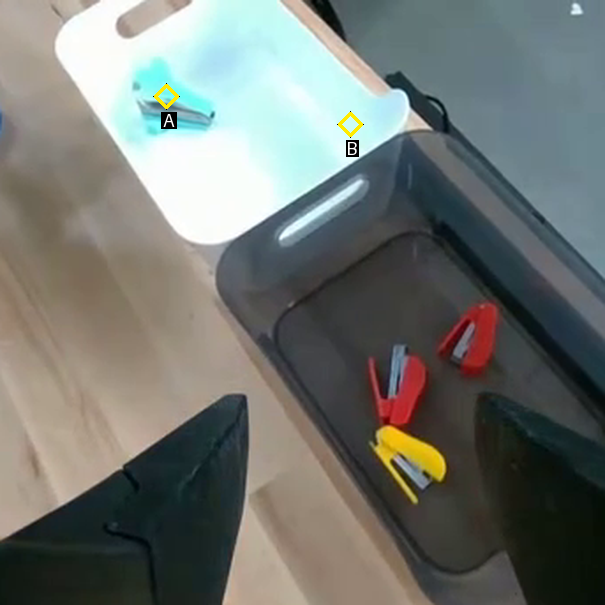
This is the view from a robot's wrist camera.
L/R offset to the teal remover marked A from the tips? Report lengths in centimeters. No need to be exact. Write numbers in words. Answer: Eleven centimetres to the left.
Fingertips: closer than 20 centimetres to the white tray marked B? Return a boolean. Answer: False
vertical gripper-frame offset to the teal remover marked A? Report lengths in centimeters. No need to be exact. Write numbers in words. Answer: Six centimetres up.
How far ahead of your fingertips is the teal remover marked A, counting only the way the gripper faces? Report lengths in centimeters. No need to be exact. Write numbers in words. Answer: Thirty-one centimetres.
